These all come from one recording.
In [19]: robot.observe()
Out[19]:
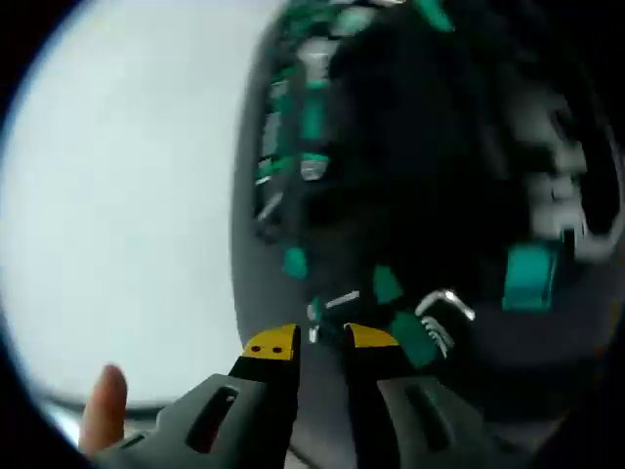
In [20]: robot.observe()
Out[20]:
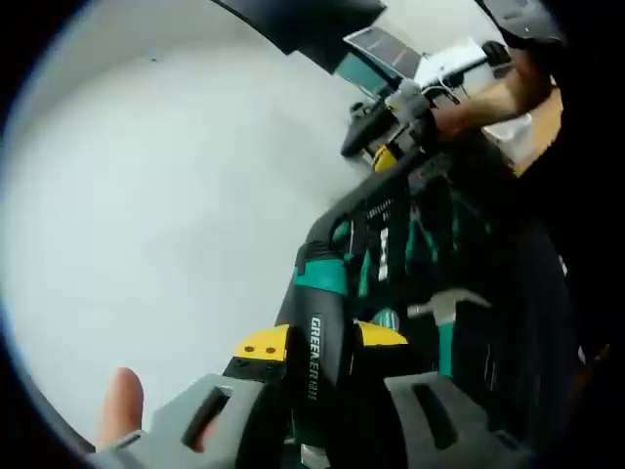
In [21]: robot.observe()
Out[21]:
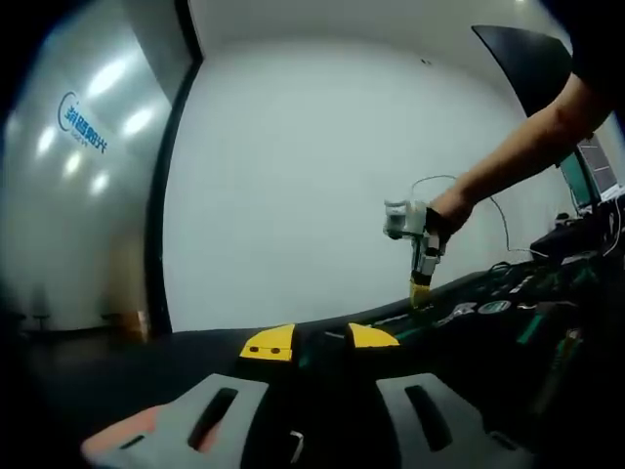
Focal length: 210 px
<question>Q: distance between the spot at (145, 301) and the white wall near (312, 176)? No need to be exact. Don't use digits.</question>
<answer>seventy-four centimetres</answer>
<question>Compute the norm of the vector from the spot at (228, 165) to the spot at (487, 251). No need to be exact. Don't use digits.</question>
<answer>one hundred twenty centimetres</answer>
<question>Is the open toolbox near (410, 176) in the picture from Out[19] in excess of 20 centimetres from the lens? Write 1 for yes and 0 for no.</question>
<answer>0</answer>
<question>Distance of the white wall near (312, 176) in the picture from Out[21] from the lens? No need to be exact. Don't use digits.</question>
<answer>seventy-one centimetres</answer>
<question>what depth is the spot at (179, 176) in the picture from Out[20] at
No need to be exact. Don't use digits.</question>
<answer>sixty-one centimetres</answer>
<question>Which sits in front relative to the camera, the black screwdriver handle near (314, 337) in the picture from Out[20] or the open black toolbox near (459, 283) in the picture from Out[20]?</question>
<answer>the black screwdriver handle</answer>
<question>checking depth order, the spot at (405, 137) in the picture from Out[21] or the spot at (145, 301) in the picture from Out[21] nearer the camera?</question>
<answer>the spot at (145, 301) in the picture from Out[21]</answer>
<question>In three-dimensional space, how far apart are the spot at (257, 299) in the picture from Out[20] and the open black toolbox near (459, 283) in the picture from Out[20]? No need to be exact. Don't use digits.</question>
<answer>fifty-nine centimetres</answer>
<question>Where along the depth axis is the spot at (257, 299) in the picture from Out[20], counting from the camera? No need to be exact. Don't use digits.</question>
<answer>sixty-three centimetres</answer>
